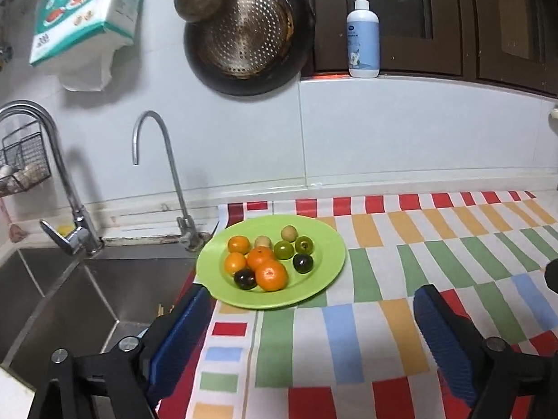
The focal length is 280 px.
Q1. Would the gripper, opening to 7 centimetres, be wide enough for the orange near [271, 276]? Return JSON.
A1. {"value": true}

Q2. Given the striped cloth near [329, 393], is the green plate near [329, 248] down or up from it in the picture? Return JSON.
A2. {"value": "up"}

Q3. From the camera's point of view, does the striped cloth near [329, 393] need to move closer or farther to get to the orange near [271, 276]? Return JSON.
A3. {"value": "farther"}

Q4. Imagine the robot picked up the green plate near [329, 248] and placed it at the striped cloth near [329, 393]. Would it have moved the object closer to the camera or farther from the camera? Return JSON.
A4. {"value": "closer"}

